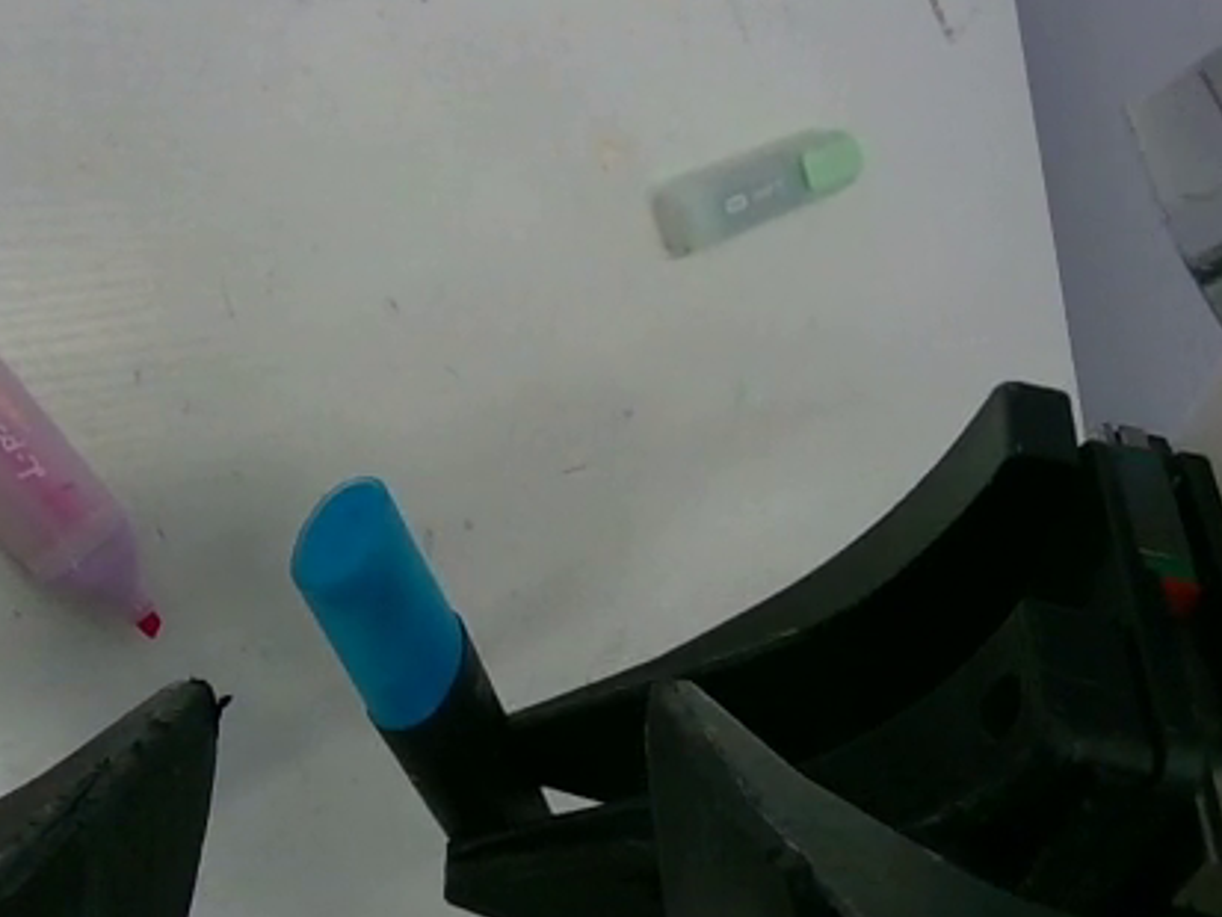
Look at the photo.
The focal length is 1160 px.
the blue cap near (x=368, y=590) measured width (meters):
0.020
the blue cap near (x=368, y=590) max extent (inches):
1.5
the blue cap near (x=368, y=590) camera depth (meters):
0.175
